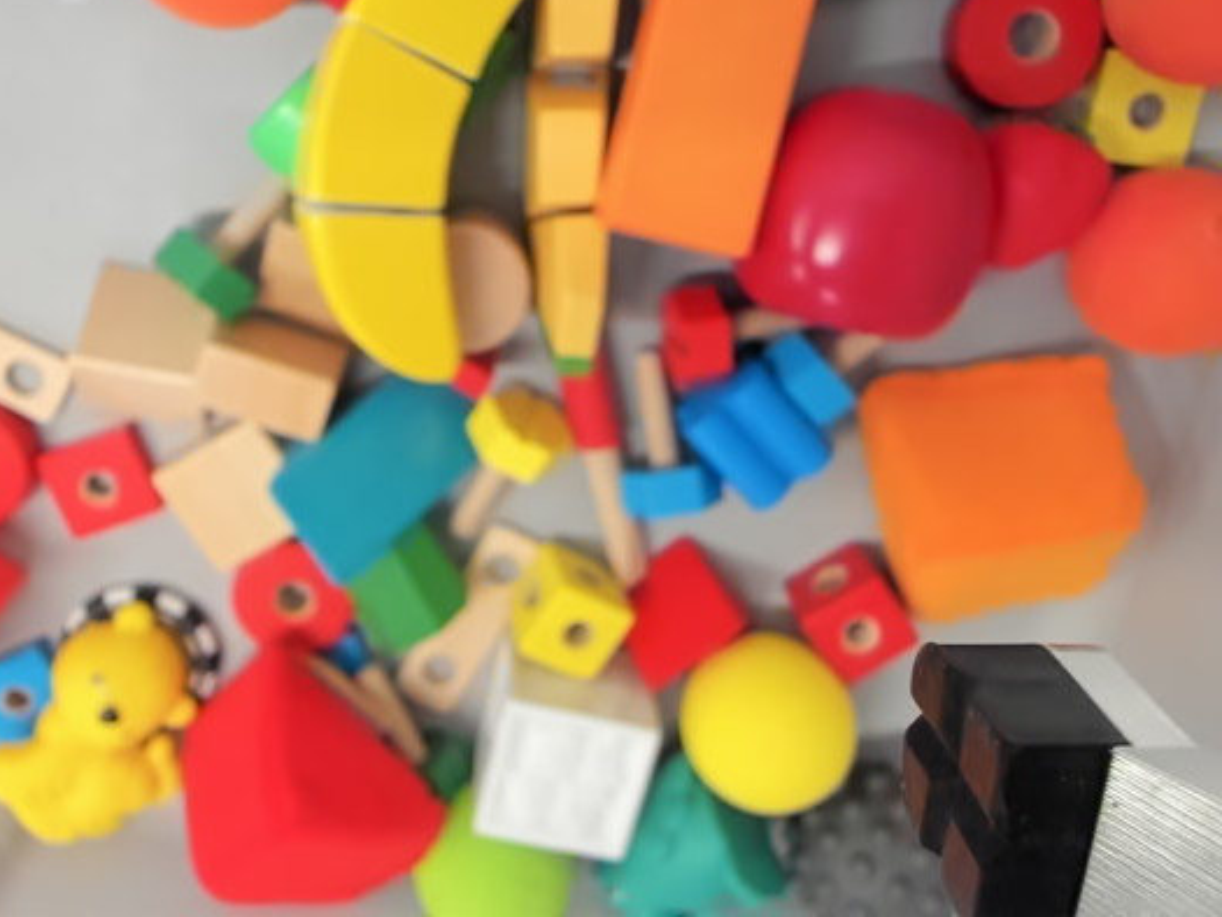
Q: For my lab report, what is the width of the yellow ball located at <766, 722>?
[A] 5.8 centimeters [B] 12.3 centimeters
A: [A]
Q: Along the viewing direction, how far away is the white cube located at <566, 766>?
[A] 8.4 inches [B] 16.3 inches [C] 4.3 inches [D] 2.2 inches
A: [B]
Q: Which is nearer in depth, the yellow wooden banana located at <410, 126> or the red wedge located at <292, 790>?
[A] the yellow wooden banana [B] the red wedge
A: [A]
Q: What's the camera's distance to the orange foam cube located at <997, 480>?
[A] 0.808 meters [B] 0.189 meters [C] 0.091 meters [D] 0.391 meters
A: [D]
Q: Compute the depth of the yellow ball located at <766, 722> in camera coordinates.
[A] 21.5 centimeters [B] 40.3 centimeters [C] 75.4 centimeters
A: [B]
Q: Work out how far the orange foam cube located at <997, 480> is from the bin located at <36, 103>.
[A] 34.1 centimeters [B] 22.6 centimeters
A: [A]
